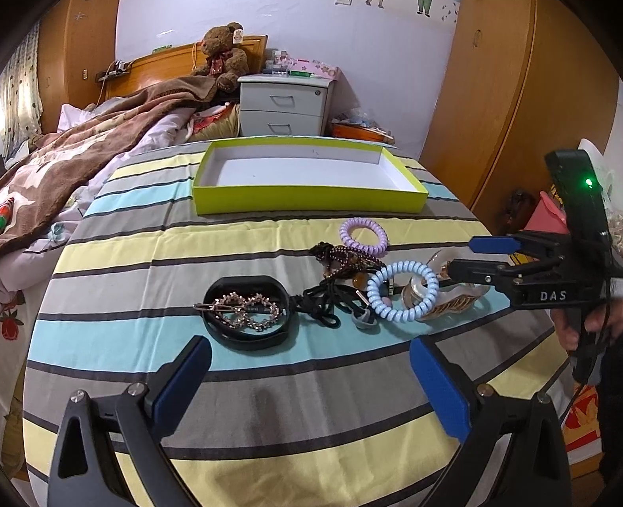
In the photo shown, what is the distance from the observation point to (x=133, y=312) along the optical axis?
15.1 centimetres

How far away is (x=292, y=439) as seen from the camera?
4.37 inches

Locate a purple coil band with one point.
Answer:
(363,236)

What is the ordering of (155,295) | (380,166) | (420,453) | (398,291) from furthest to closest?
1. (380,166)
2. (398,291)
3. (155,295)
4. (420,453)

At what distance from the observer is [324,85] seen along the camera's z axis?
84.6cm

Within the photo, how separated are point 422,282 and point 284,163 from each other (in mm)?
265

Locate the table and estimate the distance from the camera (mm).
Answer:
(273, 439), 109 mm

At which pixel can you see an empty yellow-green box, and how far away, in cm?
(308, 200), 25.6 cm

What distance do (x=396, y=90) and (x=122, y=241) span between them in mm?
1530

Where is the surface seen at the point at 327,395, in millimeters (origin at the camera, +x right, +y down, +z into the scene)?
(10, 89, 134)

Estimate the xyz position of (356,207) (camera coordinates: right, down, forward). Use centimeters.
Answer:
(5.2, -5.3, 27.5)

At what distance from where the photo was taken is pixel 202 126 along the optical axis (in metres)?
0.83

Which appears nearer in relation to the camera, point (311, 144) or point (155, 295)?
point (155, 295)

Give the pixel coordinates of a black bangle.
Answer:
(247, 311)

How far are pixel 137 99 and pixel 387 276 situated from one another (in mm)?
1439

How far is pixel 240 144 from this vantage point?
13.12 inches

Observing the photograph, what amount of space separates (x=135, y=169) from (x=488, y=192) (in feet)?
3.23

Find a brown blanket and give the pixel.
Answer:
[75,153]

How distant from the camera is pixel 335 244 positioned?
0.23 metres

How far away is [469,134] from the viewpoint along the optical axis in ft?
2.43

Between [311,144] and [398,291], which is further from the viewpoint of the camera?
[311,144]

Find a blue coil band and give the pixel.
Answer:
(402,289)

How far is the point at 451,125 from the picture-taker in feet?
3.02
